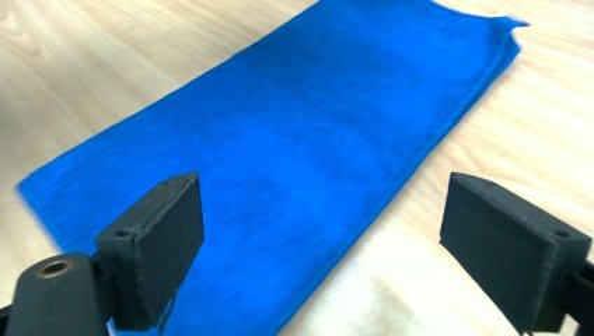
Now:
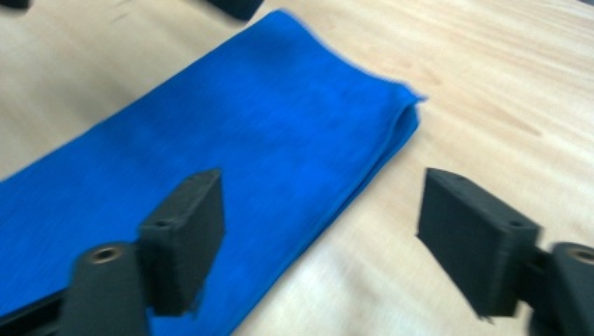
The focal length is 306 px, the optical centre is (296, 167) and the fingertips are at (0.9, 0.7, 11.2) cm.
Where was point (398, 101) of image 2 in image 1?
[499, 33]
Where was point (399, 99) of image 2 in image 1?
[500, 29]
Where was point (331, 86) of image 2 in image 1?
[429, 26]
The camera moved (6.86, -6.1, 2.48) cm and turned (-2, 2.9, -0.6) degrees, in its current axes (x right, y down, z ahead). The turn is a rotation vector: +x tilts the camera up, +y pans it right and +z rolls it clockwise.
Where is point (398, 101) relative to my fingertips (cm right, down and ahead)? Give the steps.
Same point in image 1: (499, 33)
Lens distortion: small
With the camera's turn undone = (499, 33) rotated by (2, -2.9, 0.6) degrees = (482, 27)
Disparity in x = 482 - 398 = 84 px
Pixels from centre = 482 - 296 = 186 px
Depth = (focal length * move right - pixels from centre * move ahead) / disparity = (306 * 6.86 - 186 * 2.48) / 84 = (2099.16 - 461.28) / 84 = 1637.88 / 84 = 19.5 cm
Right of the camera = (x - centre x) * depth / focal length = (398 - 296) * 19.5 / 306 = 6.5 cm
Down from the camera = (y - centre y) * depth / focal length = (101 - 167) * 19.5 / 306 = -4.2 cm
From the fingertips = (right, down, depth) - fingertips = (6.5, -4.2, 19.5) - (0.9, 0.7, 11.2) = (5.6, -4.9, 8.3) cm
Would the fingertips close on that exact spot? no
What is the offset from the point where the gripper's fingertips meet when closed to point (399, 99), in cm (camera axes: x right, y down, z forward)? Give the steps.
Same point in image 1: (500, 29)
Lens distortion: small
With the camera's turn undone = (500, 29) rotated by (2, -2.9, 0.6) degrees = (483, 23)
Disparity in x = 483 - 399 = 84 px
Pixels from centre = 483 - 296 = 187 px
Depth = (focal length * move right - pixels from centre * move ahead) / disparity = (306 * 6.86 - 187 * 2.48) / 84 = (2099.16 - 463.76) / 84 = 1635.4 / 84 = 19.5 cm
Right of the camera = (x - centre x) * depth / focal length = (399 - 296) * 19.5 / 306 = 6.6 cm
Down from the camera = (y - centre y) * depth / focal length = (99 - 167) * 19.5 / 306 = -4.3 cm
From the fingertips = (right, down, depth) - fingertips = (6.6, -4.3, 19.5) - (0.9, 0.7, 11.2) = (5.7, -5.0, 8.3) cm
Would the fingertips close on that exact spot? no
